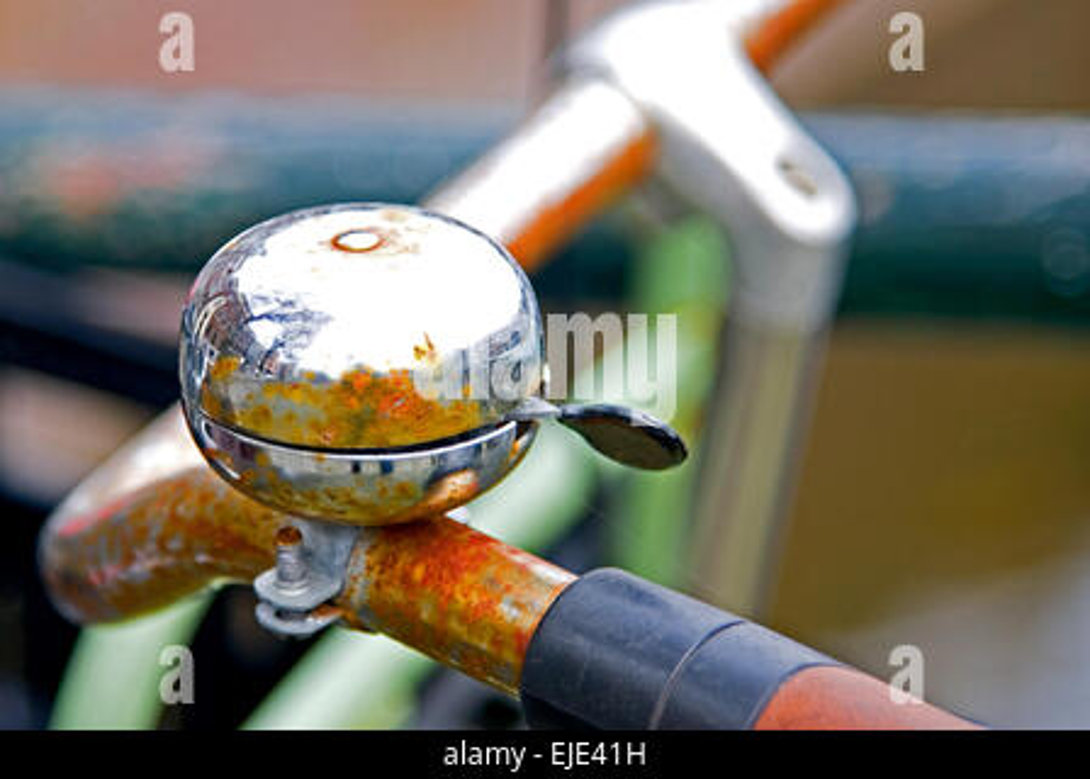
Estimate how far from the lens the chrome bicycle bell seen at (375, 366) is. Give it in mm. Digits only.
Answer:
342
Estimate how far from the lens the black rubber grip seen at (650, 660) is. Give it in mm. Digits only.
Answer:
329
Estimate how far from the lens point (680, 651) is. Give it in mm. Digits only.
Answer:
329
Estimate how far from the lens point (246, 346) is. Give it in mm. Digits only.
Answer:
348
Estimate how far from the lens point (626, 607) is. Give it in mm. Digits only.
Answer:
339
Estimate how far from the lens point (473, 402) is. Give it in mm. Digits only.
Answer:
353
